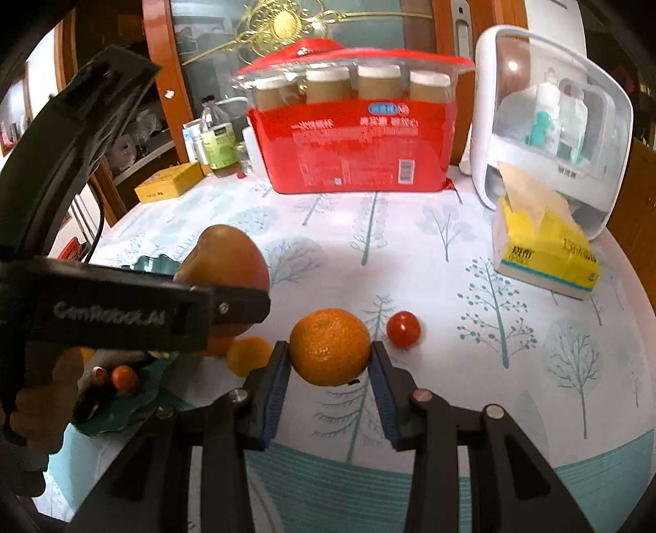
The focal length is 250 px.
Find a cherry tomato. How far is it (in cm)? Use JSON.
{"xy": [404, 328], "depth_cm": 17.7}
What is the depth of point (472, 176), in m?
0.34
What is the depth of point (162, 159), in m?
1.17
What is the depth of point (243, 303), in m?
0.12
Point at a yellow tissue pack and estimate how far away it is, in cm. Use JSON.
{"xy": [540, 247], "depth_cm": 18.0}
